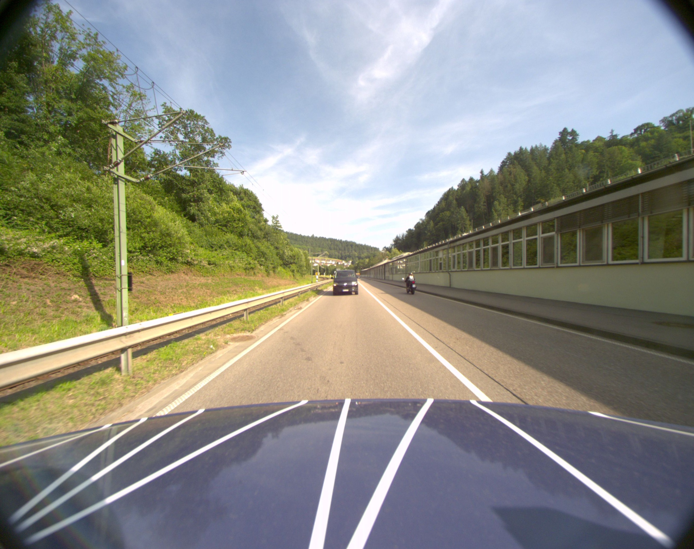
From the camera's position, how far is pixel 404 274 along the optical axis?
4000cm

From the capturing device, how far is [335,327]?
7827mm

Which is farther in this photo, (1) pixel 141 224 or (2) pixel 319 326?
(1) pixel 141 224

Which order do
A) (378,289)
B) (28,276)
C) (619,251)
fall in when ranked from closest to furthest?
(619,251)
(28,276)
(378,289)

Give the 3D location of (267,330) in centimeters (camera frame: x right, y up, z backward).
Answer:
(-253, -166, -761)

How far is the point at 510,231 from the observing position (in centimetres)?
1329

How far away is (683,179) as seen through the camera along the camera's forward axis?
639cm

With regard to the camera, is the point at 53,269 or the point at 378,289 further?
the point at 378,289

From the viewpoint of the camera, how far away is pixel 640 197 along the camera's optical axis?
24.2 feet

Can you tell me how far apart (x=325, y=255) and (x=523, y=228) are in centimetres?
5447

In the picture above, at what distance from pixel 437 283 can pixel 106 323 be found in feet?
80.9

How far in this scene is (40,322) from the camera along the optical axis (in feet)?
31.1

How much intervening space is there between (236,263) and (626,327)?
3468 cm

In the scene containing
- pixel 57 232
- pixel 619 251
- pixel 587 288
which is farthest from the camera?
pixel 57 232

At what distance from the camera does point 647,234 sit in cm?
730

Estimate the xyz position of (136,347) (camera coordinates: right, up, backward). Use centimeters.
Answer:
(-313, -103, -359)

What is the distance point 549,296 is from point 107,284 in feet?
75.6

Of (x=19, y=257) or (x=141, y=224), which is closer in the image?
(x=19, y=257)

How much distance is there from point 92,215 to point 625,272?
26429mm

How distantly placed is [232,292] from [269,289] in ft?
27.2

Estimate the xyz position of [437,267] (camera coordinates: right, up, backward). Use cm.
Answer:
(930, 105, -2538)

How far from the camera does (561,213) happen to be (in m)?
10.1

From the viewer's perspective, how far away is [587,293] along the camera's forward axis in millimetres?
9197
